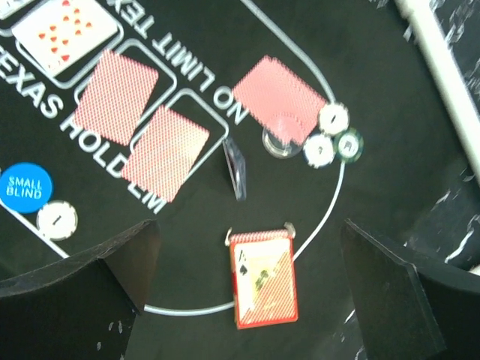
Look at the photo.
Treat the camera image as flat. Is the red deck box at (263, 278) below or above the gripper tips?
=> Below
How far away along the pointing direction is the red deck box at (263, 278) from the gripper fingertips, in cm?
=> 6.4 cm
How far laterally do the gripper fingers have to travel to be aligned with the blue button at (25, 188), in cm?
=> 23.0 cm to the left
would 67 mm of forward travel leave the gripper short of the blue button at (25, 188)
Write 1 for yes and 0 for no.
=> 1
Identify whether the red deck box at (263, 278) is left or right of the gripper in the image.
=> Right
